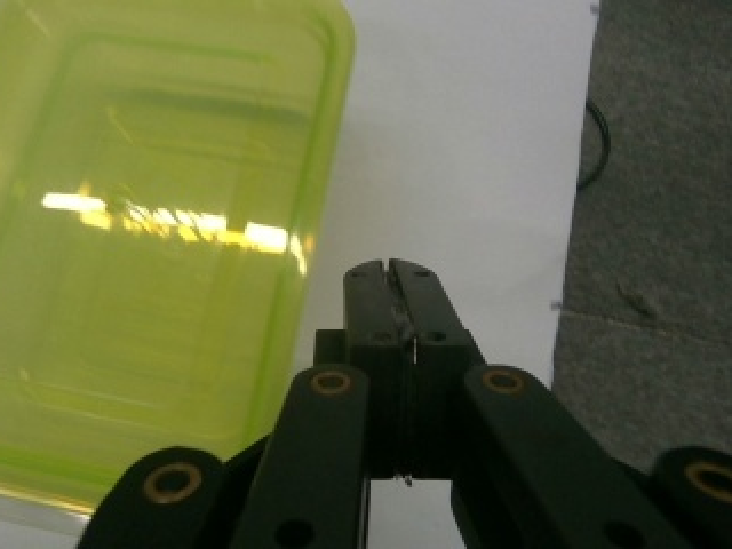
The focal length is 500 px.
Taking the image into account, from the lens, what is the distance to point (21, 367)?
6.75 inches

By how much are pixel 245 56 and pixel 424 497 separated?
0.597ft

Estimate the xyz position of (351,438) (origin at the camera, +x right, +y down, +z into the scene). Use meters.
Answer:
(-0.002, 0.020, 0.060)

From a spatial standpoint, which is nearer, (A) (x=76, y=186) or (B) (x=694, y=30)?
(A) (x=76, y=186)

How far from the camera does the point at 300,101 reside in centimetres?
20.0

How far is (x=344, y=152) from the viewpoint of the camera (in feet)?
0.626

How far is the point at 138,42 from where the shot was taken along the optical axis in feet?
0.668

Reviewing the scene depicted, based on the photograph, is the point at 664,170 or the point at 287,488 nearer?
the point at 287,488

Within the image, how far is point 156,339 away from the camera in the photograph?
0.565ft

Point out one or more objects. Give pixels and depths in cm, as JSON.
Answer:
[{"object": "translucent yellow-green rectangular container", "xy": [113, 255], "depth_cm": 18.1}, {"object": "grey floor", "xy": [696, 229], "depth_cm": 82.0}]

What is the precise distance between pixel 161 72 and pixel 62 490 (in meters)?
0.162

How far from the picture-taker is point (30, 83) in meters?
0.198

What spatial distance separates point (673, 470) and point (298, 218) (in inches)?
5.82

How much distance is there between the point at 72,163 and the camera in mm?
191

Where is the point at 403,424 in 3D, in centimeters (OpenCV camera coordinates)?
(0.6, 2.4, 7.9)

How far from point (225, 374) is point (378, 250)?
0.069 m

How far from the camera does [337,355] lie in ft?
0.287
